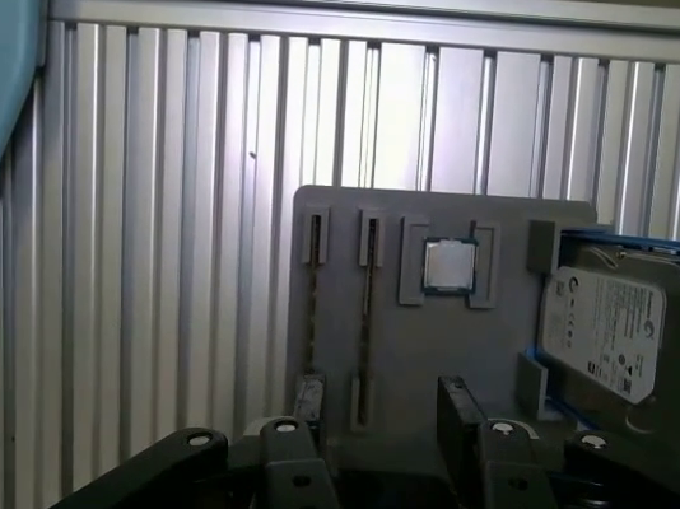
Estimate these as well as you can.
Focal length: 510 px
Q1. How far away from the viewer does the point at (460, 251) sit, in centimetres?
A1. About 32.8 centimetres from the camera.

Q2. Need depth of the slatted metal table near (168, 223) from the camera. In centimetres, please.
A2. The camera is 34.0 centimetres from the slatted metal table near (168, 223).

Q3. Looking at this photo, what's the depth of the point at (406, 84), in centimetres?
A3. Around 33.6 centimetres.

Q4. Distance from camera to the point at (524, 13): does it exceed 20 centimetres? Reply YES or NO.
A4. YES

